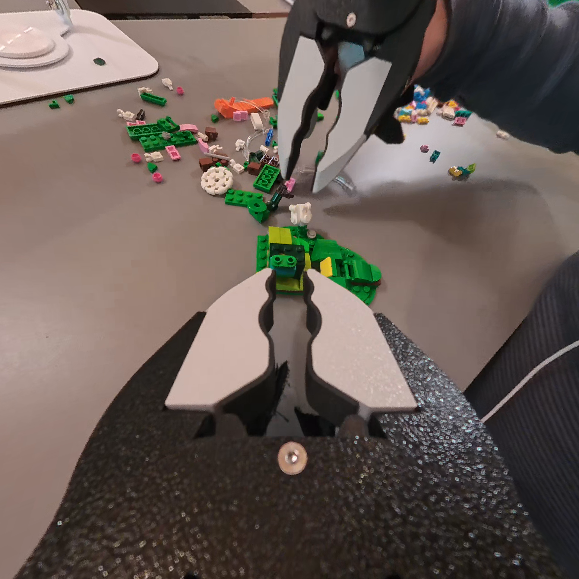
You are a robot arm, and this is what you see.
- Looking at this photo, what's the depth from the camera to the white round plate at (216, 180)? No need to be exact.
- 22 cm.
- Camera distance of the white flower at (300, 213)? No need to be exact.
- 18 cm.
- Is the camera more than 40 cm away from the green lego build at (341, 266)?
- No.
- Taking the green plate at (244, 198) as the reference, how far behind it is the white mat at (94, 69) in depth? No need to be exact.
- 5 cm.
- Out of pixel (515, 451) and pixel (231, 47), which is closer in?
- Pixel (515, 451).
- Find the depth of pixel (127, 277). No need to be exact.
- 17 cm.
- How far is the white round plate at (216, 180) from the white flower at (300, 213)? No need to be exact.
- 9 cm.
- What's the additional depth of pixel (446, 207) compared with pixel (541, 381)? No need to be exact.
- 9 cm.
